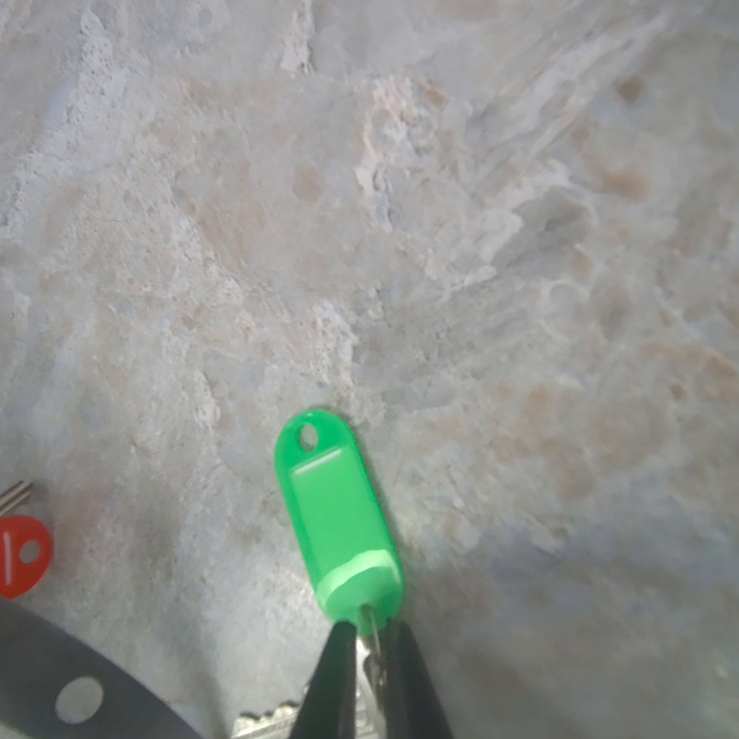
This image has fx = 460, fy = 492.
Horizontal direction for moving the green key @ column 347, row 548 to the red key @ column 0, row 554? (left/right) left
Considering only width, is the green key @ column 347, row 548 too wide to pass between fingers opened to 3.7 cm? no
